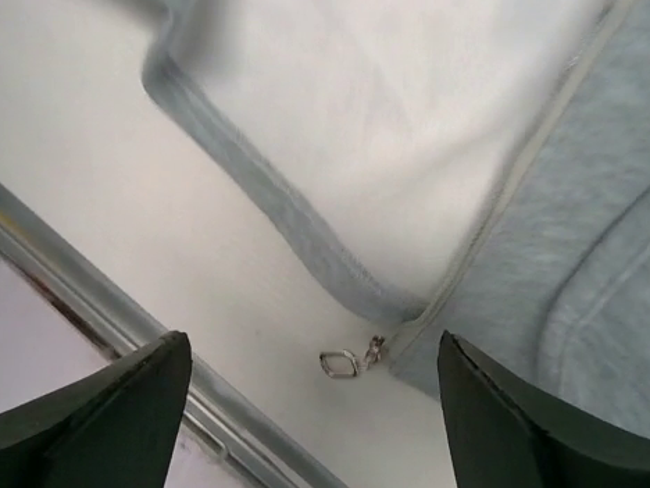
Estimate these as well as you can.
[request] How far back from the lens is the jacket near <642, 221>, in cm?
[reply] Approximately 19.9 cm
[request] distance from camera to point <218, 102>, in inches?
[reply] Approximately 11.4 in
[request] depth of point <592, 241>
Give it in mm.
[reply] Approximately 212 mm
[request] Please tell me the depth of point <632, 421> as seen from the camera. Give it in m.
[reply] Approximately 0.201 m
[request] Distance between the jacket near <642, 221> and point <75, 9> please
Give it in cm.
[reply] Approximately 29.6 cm
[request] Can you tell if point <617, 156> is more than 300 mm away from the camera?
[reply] No
